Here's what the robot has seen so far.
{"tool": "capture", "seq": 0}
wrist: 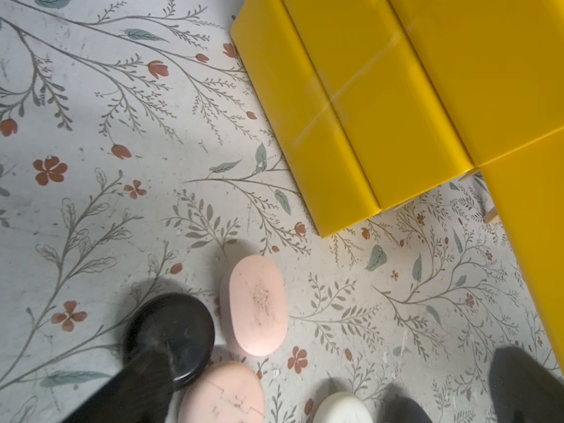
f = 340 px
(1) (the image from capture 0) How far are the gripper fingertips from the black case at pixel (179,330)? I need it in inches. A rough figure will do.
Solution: Something like 5 inches.
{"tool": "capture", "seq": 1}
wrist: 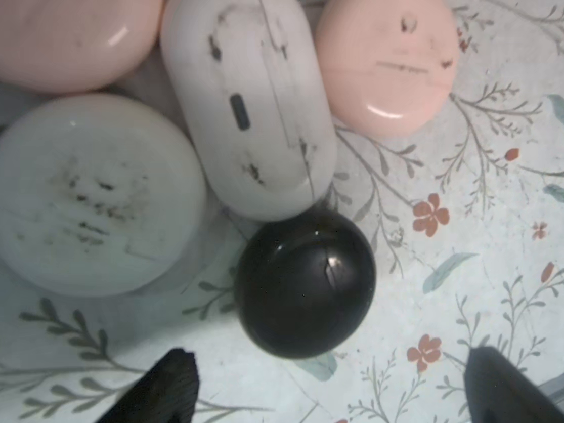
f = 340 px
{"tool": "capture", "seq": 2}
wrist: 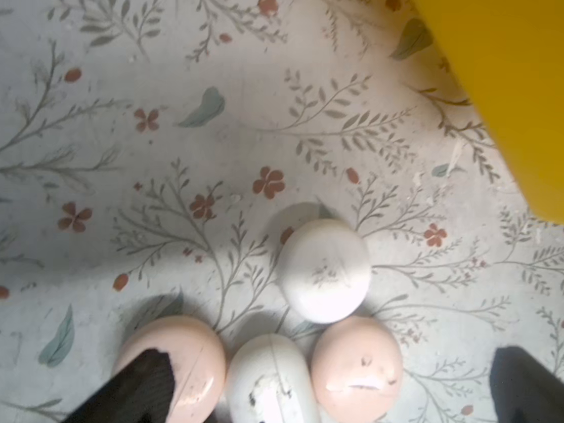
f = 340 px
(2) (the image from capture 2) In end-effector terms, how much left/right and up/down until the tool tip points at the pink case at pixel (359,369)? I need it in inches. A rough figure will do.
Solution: Roughly 1 inch right and 3 inches down.
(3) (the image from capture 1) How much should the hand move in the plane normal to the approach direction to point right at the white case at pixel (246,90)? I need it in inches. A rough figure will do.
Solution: 1 inch left and 3 inches up in the tool frame.
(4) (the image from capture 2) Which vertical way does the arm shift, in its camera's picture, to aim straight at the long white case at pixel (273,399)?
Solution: Should be down.
